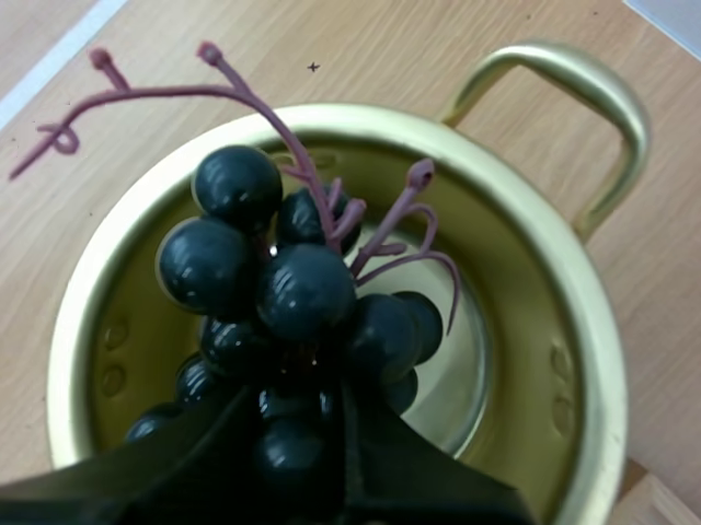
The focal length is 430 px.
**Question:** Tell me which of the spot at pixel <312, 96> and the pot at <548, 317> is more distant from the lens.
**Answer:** the spot at pixel <312, 96>

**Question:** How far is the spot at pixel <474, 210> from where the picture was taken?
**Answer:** 127 millimeters

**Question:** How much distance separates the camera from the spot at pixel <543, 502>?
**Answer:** 116 millimeters

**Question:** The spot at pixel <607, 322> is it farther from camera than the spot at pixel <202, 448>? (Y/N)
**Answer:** Y

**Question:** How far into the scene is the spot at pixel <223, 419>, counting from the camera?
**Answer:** 83 millimeters

